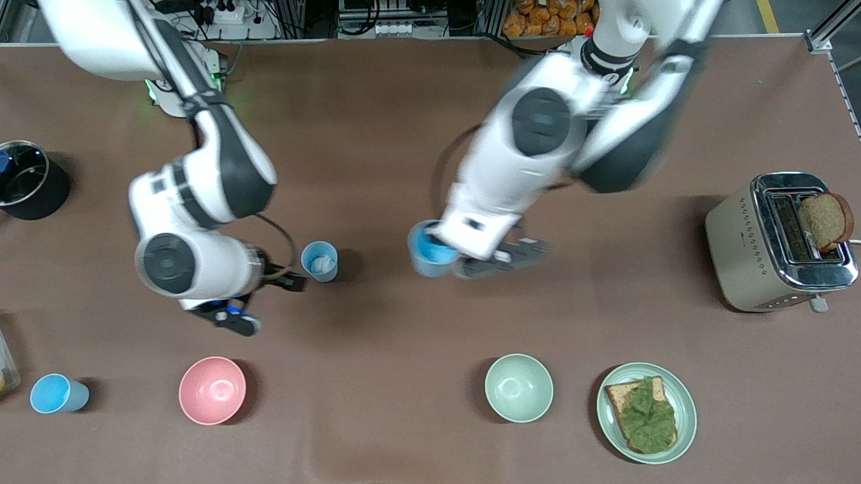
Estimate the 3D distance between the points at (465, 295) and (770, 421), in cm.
64.9
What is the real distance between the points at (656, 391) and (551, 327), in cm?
23.0
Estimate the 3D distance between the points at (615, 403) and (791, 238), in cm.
45.7
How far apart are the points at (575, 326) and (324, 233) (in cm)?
59.3
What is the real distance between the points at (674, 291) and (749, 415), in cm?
28.1
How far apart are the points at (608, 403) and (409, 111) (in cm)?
82.1
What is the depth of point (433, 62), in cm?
130.8
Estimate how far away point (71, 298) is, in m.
1.116
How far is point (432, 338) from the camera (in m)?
1.068
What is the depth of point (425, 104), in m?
1.271
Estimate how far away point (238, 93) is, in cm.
130.4
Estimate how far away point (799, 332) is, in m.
1.061
